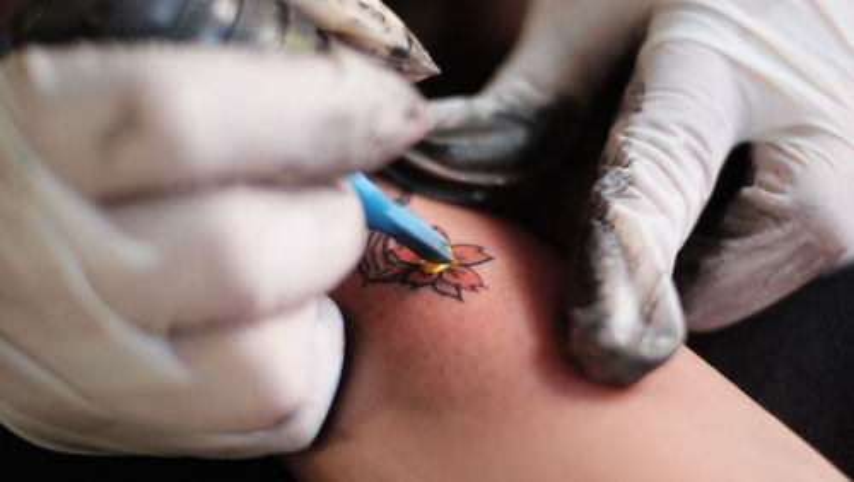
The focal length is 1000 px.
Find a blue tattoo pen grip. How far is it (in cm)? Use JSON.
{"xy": [400, 223], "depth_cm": 20.3}
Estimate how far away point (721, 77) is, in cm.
23.1
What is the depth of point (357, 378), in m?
0.20
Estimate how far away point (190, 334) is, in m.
0.17
